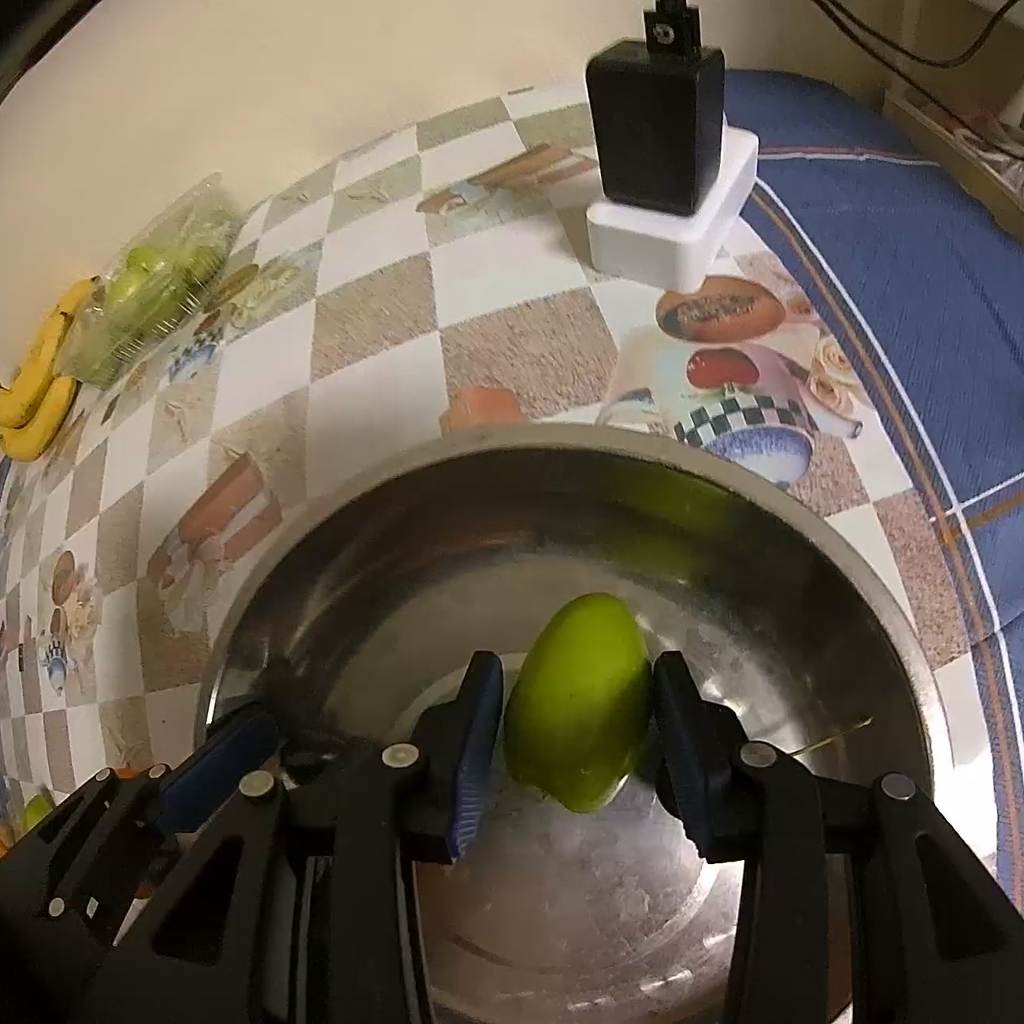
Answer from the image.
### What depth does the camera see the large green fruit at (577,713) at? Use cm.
Estimated at 11 centimeters.

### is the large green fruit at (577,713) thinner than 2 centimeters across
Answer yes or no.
No.

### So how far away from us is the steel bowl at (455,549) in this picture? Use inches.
It's about 6 inches away.

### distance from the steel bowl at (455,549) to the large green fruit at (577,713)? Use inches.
It comes to 3 inches.

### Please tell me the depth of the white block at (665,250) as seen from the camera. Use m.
Its depth is about 0.16 meters.

